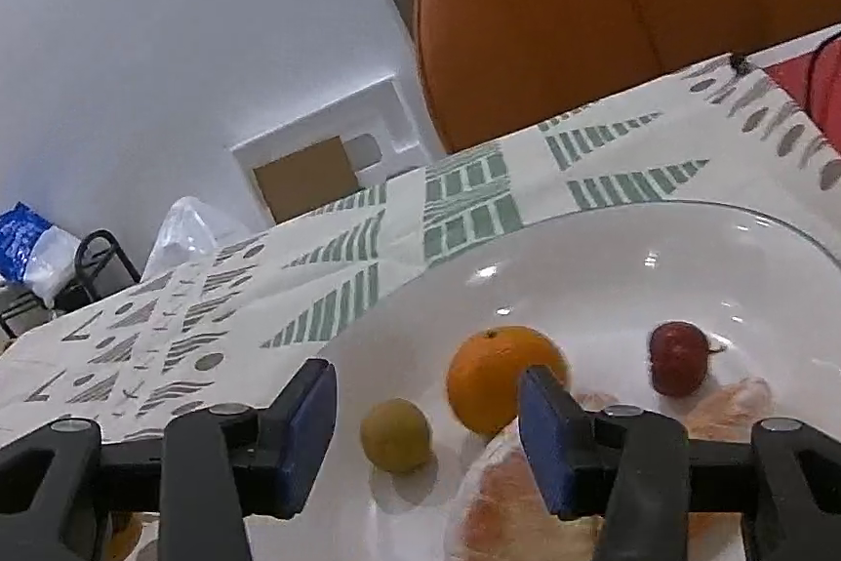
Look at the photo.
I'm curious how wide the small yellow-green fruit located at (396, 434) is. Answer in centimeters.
Something like 2.5 cm.

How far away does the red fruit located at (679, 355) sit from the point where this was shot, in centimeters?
The depth is 21.9 cm.

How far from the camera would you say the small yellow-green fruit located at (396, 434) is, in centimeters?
Close to 24.5 cm.

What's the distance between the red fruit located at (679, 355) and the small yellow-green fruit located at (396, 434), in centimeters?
Roughly 10.0 cm in a straight line.

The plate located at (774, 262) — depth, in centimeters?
Roughly 22.0 cm.

